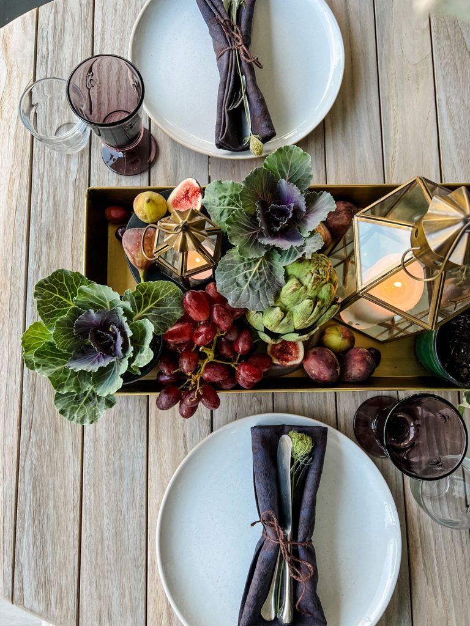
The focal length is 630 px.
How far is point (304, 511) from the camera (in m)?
0.69
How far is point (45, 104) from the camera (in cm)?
80.1
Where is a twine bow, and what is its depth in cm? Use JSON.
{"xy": [286, 553], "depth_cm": 67.9}
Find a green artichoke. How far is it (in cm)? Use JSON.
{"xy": [299, 302], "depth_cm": 60.1}
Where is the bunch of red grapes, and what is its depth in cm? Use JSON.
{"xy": [207, 354], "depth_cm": 66.4}
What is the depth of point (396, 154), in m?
0.79
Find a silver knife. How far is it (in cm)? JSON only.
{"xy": [282, 473], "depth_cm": 70.4}
